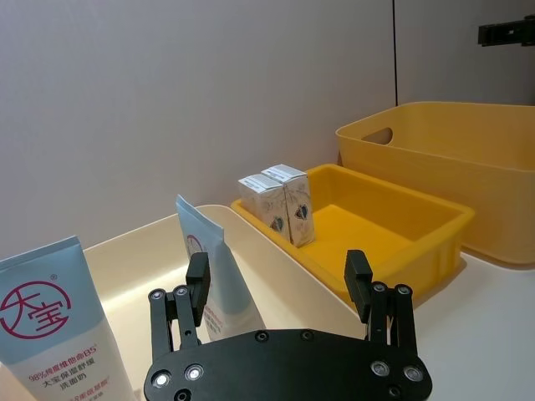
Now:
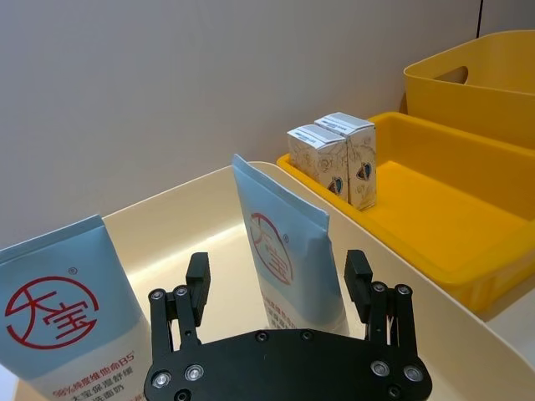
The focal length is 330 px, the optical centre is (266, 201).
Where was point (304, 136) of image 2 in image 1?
[251, 183]
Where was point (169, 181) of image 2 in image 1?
[137, 221]
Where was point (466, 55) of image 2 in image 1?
[389, 119]
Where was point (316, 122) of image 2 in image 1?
[262, 172]
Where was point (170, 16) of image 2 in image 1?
[142, 91]
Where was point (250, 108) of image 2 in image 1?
[208, 161]
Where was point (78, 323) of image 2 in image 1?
[54, 319]
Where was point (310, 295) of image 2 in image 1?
[222, 289]
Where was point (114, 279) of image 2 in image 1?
[84, 285]
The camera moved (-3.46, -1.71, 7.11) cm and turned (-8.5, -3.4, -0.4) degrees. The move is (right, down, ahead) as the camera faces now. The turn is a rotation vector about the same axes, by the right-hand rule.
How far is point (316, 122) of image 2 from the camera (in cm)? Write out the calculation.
Same point in image 1: (262, 172)
Lens distortion: small
With the camera's turn undone = (262, 172) rotated by (8.5, 3.4, 0.4) degrees = (282, 122)
Disparity in x = 282 - 316 = -34 px
Pixels from centre = 282 - 266 = 16 px
Depth = (focal length * move right - pixels from centre * move ahead) / disparity = (330 * (-3.46) - 16 * 7.11) / (-34) = (-1141.8 - 113.76) / (-34) = -1255.56 / (-34) = 36.9 cm
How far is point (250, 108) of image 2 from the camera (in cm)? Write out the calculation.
Same point in image 1: (208, 161)
Lens distortion: small
With the camera's turn undone = (208, 161) rotated by (8.5, 3.4, 0.4) degrees = (227, 110)
Disparity in x = 227 - 250 = -23 px
Pixels from centre = 227 - 266 = -39 px
Depth = (focal length * move right - pixels from centre * move ahead) / disparity = (330 * (-3.46) - (-39) * 7.11) / (-23) = (-1141.8 - (-277.29)) / (-23) = -864.51 / (-23) = 37.6 cm
